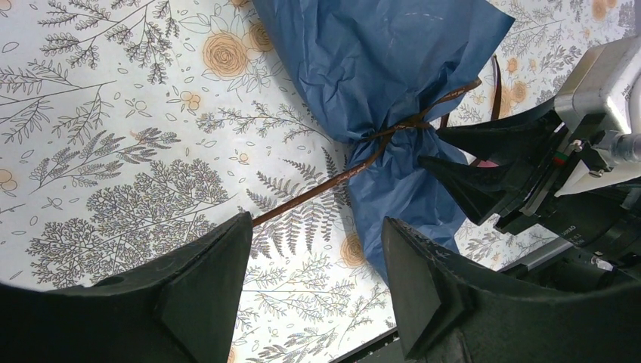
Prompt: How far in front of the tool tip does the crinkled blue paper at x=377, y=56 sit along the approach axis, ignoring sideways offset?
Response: approx. 16.2 cm

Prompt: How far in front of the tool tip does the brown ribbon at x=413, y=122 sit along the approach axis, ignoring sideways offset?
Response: approx. 15.8 cm

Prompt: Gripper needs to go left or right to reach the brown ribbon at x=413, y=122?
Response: right

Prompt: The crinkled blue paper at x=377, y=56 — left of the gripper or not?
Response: no

